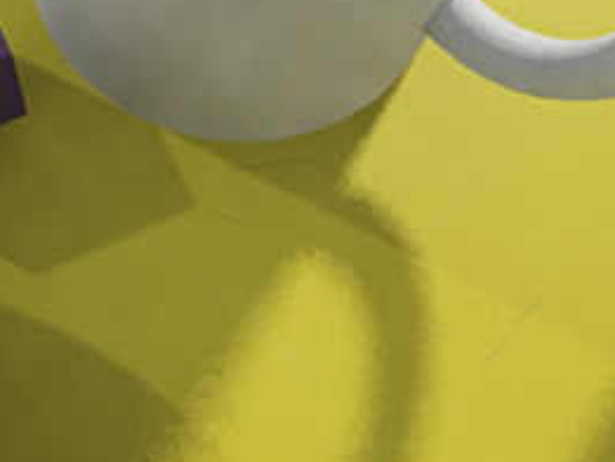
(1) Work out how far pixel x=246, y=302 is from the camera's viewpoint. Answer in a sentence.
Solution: I'd estimate 6.4 inches.
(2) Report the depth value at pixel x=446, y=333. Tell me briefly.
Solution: Around 6.6 inches.
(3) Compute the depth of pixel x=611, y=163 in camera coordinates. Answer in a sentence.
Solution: Its depth is about 7.3 inches.
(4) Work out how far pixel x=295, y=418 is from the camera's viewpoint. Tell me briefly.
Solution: Somewhere near 6.2 inches.
